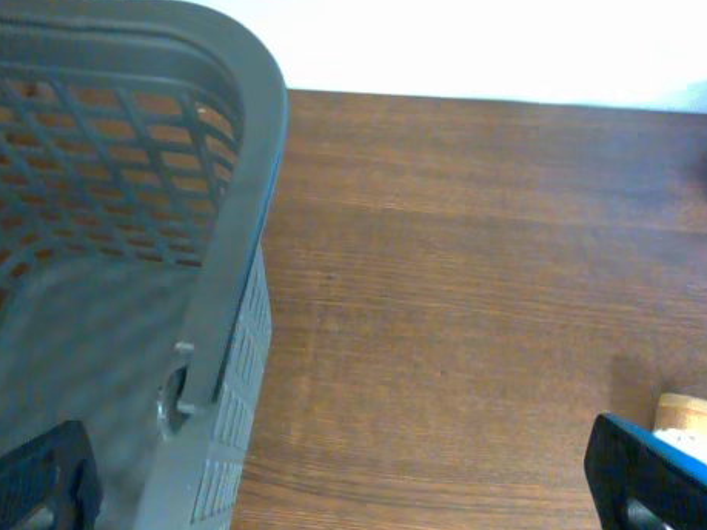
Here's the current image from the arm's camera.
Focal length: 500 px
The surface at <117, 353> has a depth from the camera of 43.4 cm.
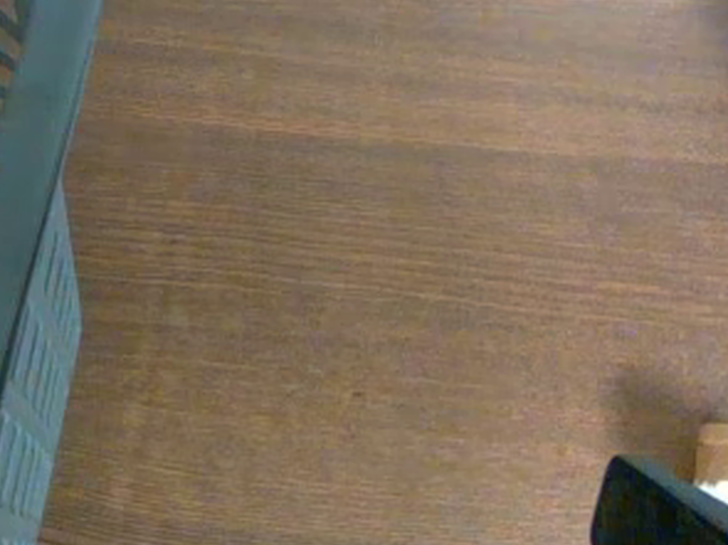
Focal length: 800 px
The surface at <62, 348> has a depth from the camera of 36.2 cm.
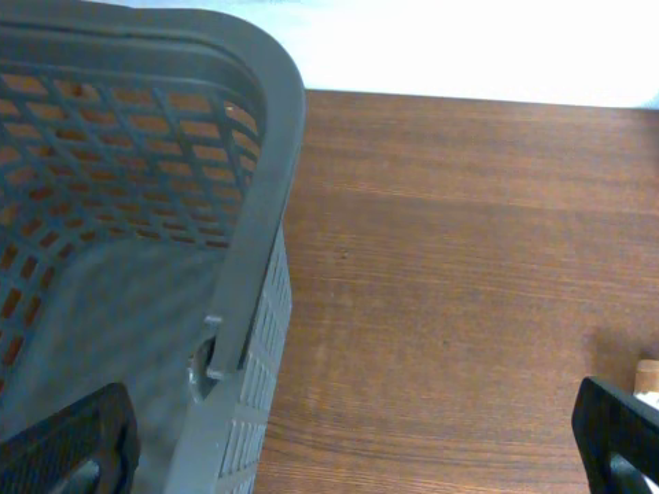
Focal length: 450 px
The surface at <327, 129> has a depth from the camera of 54.5 cm.
